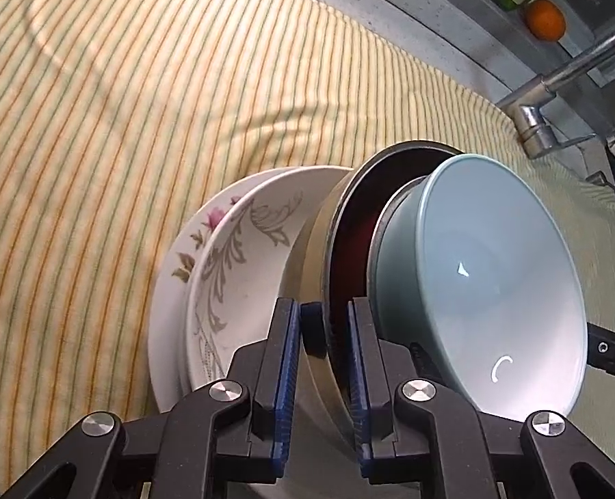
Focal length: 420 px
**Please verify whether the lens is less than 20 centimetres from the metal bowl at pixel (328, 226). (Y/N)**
Y.

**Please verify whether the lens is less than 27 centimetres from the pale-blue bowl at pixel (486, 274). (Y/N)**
Y.

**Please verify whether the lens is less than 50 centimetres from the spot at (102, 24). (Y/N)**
Y.

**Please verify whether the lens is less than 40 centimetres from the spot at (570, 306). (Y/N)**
Y.

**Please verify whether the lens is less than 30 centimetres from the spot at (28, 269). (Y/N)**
Y.

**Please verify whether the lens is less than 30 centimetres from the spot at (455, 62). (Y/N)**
N.

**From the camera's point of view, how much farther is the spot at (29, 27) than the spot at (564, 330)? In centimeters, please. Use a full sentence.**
The spot at (29, 27) sits deeper in the scene than the spot at (564, 330), by 4.1 centimetres.

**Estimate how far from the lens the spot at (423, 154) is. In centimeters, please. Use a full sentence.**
The photo places the spot at (423, 154) at a depth of 15.8 centimetres.

